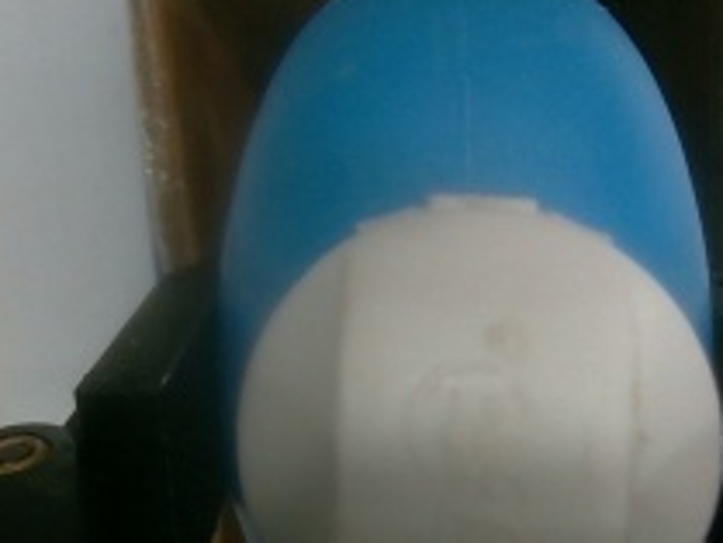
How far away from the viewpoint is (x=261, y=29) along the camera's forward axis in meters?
0.173

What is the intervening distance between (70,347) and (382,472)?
0.278m

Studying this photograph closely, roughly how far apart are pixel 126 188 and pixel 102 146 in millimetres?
19

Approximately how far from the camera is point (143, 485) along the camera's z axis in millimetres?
71

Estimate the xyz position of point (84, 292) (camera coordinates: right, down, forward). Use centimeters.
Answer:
(-11.2, 0.9, 30.4)

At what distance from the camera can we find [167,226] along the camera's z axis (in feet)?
0.413

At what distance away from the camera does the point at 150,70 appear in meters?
0.126

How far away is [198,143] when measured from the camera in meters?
0.139

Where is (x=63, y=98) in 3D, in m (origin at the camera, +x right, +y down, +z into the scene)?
(-0.118, -0.068, 0.300)

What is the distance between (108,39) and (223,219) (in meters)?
0.189

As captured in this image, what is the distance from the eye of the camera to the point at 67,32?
0.298 m

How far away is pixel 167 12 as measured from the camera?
13.0cm

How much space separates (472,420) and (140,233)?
0.264 m

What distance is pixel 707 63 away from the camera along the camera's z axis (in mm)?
126
